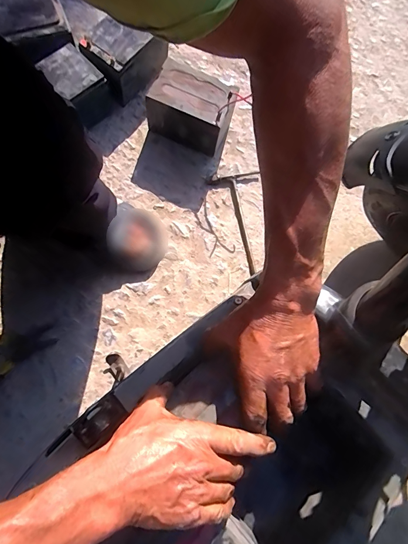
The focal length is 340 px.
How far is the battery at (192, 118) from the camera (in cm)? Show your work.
Opposite edges: (148, 90), (229, 128)
Actual size: about 17.8 cm
Size in pixels = sqrt((229 - 148)^2 + (128 - 90)^2) = 89 px
Distance = focal length * actual size / size in pixels = 340 * 17.8 / 89 = 68.0 cm
